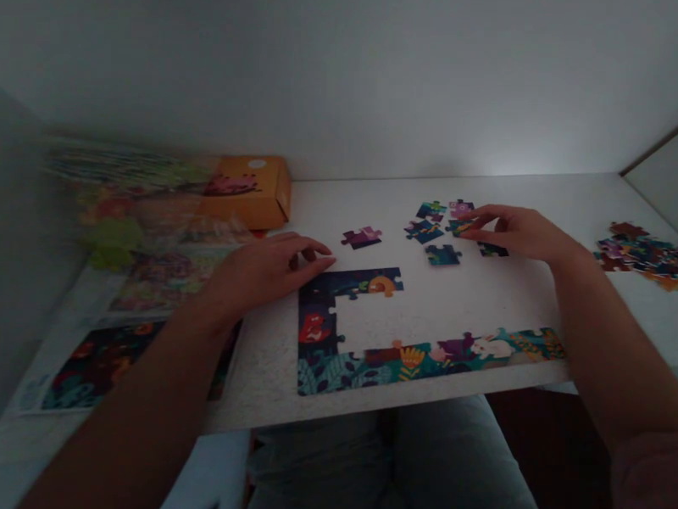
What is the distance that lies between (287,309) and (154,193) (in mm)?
243

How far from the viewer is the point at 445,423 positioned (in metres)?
0.354

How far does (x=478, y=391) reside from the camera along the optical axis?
0.829 feet

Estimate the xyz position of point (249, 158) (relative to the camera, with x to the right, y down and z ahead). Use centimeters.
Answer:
(-12.7, -18.8, 44.1)

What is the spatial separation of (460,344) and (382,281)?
141 millimetres

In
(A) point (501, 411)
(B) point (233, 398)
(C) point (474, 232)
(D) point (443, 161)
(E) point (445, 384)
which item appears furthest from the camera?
(A) point (501, 411)

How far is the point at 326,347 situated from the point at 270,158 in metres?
0.364

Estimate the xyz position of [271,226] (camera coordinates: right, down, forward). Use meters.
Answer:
(-0.091, -0.051, 0.407)

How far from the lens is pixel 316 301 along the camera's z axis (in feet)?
1.123

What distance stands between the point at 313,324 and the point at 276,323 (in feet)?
0.143

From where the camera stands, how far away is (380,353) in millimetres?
291

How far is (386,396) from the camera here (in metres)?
0.263

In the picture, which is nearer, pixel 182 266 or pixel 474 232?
pixel 474 232

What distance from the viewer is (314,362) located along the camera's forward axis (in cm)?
29.8

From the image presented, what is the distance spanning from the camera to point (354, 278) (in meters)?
0.354

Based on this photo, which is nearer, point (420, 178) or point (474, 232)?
point (474, 232)

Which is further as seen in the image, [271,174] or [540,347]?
[271,174]

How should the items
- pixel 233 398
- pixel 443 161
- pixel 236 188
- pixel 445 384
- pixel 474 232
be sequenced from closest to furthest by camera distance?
pixel 445 384 → pixel 233 398 → pixel 474 232 → pixel 236 188 → pixel 443 161

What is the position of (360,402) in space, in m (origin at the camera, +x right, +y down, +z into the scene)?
(0.022, 0.203, 0.264)

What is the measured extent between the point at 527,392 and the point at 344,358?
2.671 feet

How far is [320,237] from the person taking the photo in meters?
0.408

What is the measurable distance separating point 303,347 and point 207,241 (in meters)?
0.212

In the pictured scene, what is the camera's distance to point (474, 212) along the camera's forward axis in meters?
0.339
